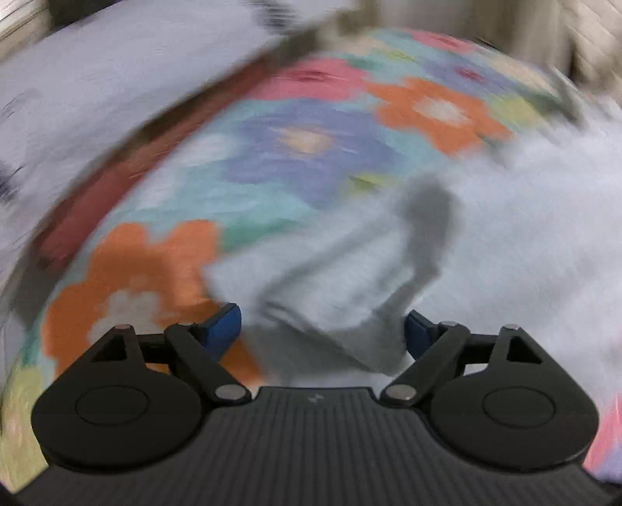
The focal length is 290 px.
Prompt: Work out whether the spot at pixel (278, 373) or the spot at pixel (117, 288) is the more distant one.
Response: The spot at pixel (117, 288).

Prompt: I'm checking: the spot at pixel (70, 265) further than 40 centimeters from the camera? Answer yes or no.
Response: No.

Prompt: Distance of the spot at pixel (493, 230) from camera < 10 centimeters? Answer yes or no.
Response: No.

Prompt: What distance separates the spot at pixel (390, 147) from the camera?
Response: 24.7 centimeters.

